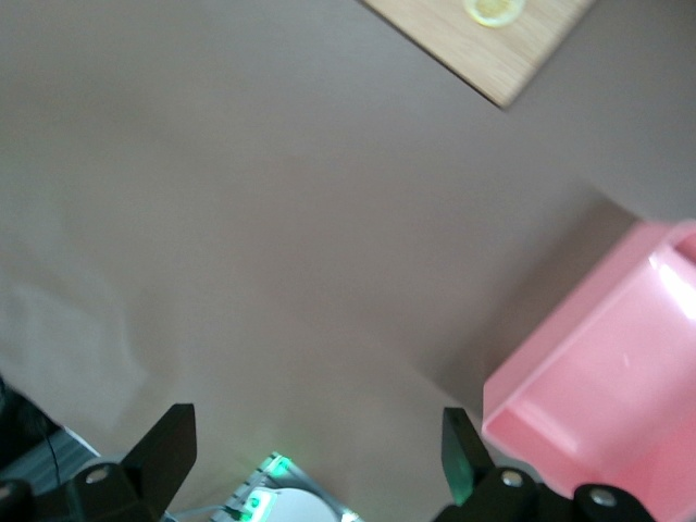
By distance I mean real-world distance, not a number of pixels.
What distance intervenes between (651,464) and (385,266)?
0.438 m

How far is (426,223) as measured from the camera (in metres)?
0.560

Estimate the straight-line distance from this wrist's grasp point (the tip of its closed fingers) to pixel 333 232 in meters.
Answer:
0.437

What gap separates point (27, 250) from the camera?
2.305ft

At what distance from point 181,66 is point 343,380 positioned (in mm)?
505

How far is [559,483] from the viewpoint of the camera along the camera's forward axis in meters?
0.512

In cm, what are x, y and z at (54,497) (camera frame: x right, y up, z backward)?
(-7.3, -5.8, -10.3)

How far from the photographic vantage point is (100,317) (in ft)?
2.308

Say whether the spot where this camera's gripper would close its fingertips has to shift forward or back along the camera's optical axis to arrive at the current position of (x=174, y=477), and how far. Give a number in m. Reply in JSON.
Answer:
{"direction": "back", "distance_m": 0.031}

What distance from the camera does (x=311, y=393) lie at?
0.655 metres

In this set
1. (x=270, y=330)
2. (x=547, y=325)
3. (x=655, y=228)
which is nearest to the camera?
(x=655, y=228)

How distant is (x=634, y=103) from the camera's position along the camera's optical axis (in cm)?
48.1

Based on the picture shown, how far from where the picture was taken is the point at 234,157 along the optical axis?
23.30 inches

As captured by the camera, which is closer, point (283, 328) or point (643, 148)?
point (643, 148)

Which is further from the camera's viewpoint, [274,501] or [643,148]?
[274,501]

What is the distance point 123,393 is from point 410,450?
502mm

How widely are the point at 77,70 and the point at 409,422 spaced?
2.344ft

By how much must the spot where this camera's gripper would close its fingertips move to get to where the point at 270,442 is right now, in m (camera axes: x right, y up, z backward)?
(-0.122, -0.236, -0.528)

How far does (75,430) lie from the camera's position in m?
0.777

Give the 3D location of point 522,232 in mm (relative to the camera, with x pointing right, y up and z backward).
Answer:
(220, 39, -539)

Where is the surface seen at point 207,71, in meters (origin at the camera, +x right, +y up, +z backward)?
(-0.196, 0.262, -0.571)

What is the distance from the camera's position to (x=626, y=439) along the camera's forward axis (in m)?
0.572

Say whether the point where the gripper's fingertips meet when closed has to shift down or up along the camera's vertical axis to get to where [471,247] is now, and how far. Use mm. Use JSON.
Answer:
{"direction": "up", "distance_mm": 80}

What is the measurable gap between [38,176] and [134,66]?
0.248m

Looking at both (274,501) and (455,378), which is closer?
(455,378)

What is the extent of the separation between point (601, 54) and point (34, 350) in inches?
38.78

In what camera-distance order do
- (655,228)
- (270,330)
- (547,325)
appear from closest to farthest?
(655,228) < (547,325) < (270,330)
